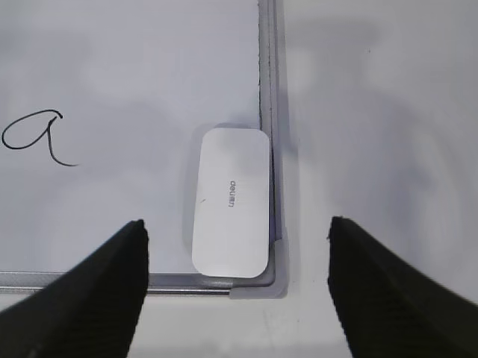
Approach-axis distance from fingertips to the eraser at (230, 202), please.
16.5 centimetres.
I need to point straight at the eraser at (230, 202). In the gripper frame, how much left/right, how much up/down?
0.3 centimetres left, then 8.1 centimetres down.
